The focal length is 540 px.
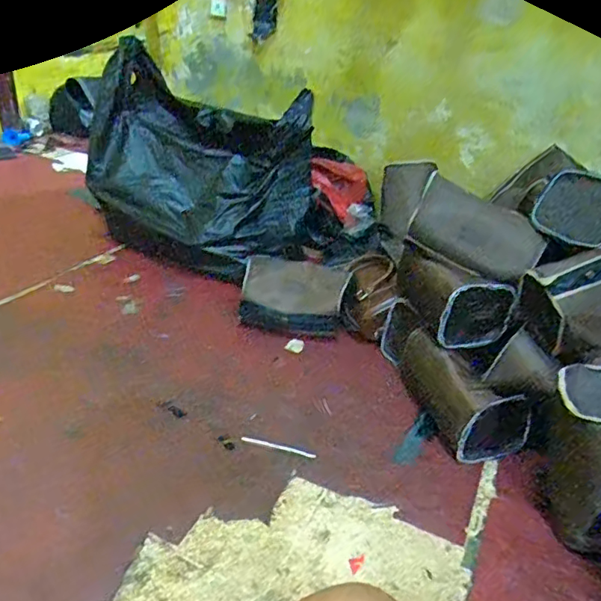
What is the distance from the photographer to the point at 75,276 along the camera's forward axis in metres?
1.301

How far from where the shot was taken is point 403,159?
61.50 inches

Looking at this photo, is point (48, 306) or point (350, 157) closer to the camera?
point (48, 306)

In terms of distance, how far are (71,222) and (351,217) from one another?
82.3 centimetres

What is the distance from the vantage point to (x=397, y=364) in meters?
1.078

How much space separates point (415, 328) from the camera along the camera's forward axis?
3.507 feet

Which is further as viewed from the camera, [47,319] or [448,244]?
[47,319]

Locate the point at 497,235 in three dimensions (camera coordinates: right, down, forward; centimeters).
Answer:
(33.4, -11.0, 92.1)

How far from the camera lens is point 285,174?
1402mm

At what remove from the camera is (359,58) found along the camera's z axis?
1509 millimetres

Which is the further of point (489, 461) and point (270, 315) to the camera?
point (270, 315)

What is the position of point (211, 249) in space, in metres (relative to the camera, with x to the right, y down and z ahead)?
(-0.217, -0.124, 1.316)

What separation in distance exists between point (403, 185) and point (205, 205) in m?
0.576

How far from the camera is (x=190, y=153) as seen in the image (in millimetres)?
1385

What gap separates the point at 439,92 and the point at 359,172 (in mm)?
316

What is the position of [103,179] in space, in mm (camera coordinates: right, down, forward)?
(-523, -320, 1439)

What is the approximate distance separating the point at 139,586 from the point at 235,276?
74.2 centimetres

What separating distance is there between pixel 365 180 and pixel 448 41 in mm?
451

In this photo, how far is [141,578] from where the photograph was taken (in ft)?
2.195

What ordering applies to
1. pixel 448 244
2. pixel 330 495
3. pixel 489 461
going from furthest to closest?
pixel 448 244
pixel 489 461
pixel 330 495

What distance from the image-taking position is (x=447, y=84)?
56.07 inches

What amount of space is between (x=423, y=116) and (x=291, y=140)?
396 mm

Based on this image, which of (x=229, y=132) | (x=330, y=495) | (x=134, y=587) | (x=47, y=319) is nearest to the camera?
(x=134, y=587)
